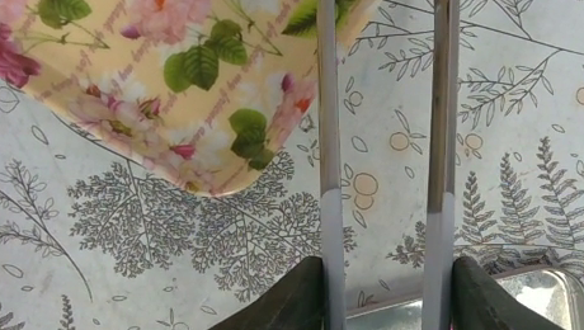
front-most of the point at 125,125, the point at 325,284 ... the point at 325,284
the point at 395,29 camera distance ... 234 millimetres
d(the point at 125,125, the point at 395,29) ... 117 millimetres
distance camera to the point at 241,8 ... 231 millimetres
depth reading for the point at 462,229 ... 244 millimetres
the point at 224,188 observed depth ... 227 millimetres
